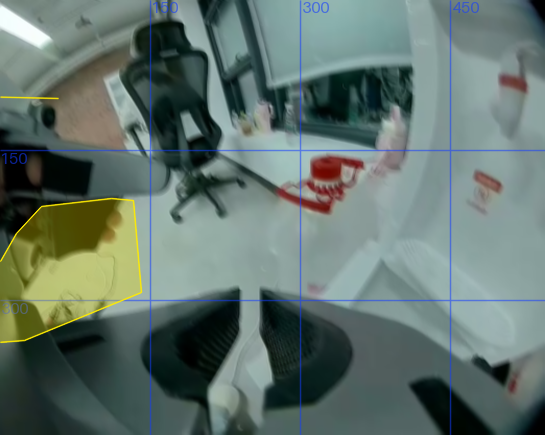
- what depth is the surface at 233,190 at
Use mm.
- 1329 millimetres
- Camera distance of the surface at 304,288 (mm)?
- 416 millimetres
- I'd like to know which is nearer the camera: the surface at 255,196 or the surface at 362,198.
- The surface at 362,198
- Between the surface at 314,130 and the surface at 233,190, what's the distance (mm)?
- 800 millimetres
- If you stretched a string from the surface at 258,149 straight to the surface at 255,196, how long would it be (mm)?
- 356 millimetres
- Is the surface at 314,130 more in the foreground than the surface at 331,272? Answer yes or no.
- No
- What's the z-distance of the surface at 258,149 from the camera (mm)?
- 1102 millimetres
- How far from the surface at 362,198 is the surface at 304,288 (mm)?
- 273 millimetres
